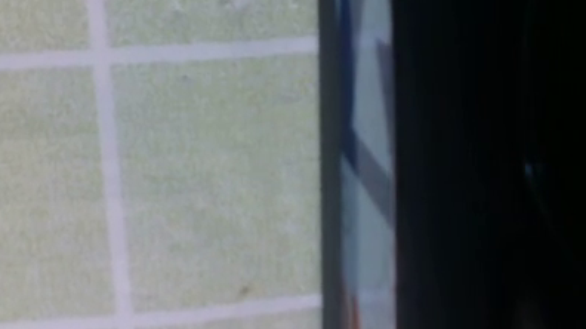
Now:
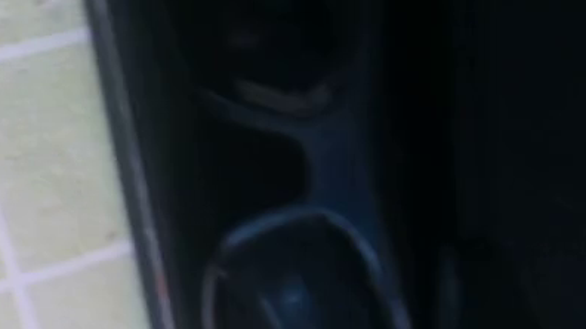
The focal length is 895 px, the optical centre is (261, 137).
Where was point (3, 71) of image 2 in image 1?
[163, 75]
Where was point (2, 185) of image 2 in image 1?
[132, 208]
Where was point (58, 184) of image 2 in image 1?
[197, 218]
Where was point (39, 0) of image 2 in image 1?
out of view
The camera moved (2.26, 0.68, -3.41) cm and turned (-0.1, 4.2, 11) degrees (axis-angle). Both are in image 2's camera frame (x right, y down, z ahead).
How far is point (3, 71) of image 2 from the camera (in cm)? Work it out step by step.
Same point in image 1: (163, 75)
Lens distortion: small
Without the rotation = (163, 75) rotated by (0.1, -4.2, -11) degrees = (86, 99)
Disparity in x = 86 - 3 = 83 px
Pixels from centre = 86 - 261 = -175 px
Depth = (focal length * move right - pixels from centre * move ahead) / disparity = (895 * 2.26 - (-175) * (-3.41)) / 83 = (2022.7 - 596.75) / 83 = 1425.95 / 83 = 17.2 cm
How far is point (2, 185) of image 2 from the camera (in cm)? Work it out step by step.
Same point in image 1: (132, 208)
Lens distortion: small
Without the rotation = (132, 208) rotated by (0.1, -4.2, -11) degrees = (81, 237)
Disparity in x = 81 - 2 = 79 px
Pixels from centre = 81 - 261 = -180 px
Depth = (focal length * move right - pixels from centre * move ahead) / disparity = (895 * 2.26 - (-180) * (-3.41)) / 79 = (2022.7 - 613.8) / 79 = 1408.9 / 79 = 17.8 cm
